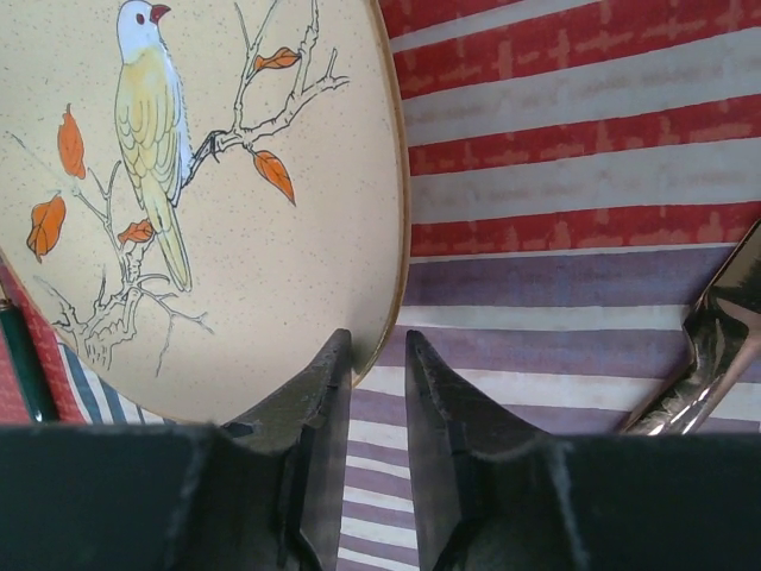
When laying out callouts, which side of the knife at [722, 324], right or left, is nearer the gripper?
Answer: left
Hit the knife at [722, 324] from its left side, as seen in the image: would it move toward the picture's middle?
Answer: no
